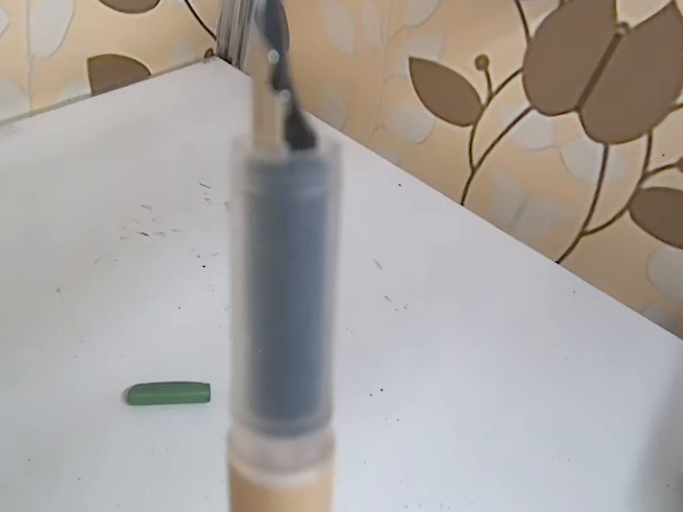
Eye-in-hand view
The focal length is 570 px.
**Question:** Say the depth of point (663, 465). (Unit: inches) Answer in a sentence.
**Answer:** From the lens, point (663, 465) is about 19.1in away.

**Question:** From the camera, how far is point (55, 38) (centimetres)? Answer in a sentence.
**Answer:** Point (55, 38) lies at roughly 60.4cm from the camera.

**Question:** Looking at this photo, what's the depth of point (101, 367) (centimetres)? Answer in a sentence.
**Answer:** The depth of point (101, 367) is 39.8cm.

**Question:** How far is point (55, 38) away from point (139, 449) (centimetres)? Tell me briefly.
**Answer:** Straight-line distance, point (55, 38) to point (139, 449): 46.4cm.

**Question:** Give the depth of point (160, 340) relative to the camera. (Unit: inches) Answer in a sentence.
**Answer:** Seen from the camera, point (160, 340) lies at a depth of 16.9in.

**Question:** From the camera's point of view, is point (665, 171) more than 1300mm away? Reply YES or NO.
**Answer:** NO

